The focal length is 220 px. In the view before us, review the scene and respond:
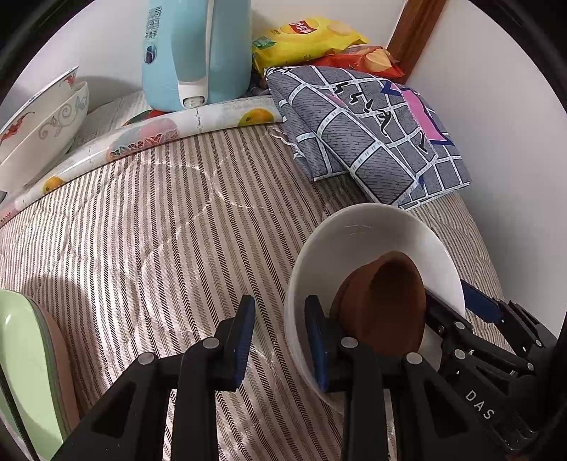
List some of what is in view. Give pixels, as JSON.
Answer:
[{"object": "green plate", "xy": [25, 355]}]

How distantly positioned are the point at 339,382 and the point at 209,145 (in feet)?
0.72

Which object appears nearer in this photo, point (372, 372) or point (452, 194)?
point (372, 372)

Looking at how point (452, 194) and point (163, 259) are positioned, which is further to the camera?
point (452, 194)

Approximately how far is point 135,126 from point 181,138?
0.05 metres

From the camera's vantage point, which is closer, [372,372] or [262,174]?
[372,372]

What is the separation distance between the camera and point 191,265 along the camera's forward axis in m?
0.15

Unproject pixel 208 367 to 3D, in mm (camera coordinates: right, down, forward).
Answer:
(-25, 42, 64)

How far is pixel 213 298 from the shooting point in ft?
0.46

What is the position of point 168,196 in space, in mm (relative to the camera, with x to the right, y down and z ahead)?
(-95, -43, 165)

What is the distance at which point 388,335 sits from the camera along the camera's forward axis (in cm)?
10.6

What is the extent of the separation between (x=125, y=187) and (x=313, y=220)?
176 mm

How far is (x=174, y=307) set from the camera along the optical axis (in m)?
0.13

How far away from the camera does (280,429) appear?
4.29 inches

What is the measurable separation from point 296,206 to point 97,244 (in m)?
0.18

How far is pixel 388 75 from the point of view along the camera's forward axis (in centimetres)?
19.9

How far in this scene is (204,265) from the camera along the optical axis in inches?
5.82

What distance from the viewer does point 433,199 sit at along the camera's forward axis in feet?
0.76
